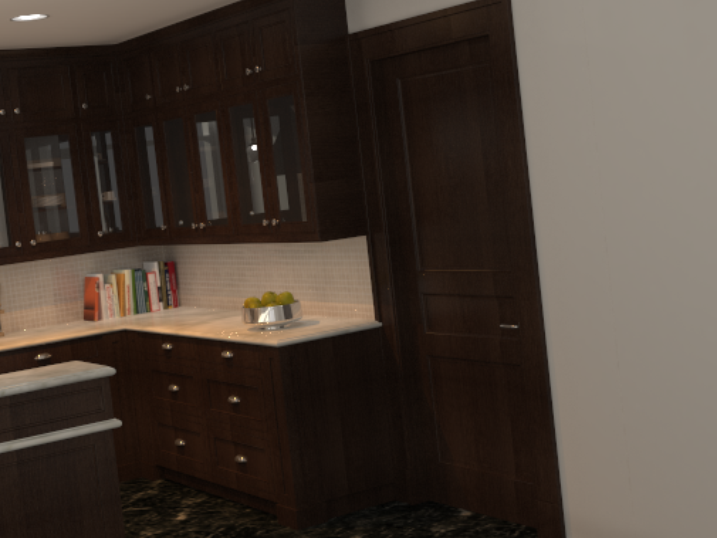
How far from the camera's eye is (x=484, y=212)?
5697mm

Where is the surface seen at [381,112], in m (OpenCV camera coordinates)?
(0.11, -0.76, 6.12)

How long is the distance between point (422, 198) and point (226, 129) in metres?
1.25

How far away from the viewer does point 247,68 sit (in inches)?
250

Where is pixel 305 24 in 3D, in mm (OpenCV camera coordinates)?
(-254, -1180, 6025)

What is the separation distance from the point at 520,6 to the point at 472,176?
2.82 feet

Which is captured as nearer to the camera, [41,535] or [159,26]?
[41,535]

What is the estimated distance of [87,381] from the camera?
14.0ft

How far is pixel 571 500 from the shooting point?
5.38 meters

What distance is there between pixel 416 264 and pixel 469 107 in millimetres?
858

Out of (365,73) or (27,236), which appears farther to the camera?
(27,236)

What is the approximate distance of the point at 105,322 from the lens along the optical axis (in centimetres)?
749

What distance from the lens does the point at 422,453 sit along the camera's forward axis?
6.27m

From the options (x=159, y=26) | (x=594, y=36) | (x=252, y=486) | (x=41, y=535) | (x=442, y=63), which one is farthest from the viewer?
(x=159, y=26)

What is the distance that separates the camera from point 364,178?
620 centimetres

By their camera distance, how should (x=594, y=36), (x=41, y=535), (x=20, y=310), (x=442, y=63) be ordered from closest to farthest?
(x=41, y=535) < (x=594, y=36) < (x=442, y=63) < (x=20, y=310)

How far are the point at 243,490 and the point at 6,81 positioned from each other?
2.78 meters

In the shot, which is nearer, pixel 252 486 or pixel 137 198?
pixel 252 486

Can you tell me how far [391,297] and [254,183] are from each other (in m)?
0.97

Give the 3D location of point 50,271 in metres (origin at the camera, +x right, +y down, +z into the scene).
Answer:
(-1.91, 0.02, 7.65)

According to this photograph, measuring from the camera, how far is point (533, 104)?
5.23 metres

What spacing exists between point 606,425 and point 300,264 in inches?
86.7

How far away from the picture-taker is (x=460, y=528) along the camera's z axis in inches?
228
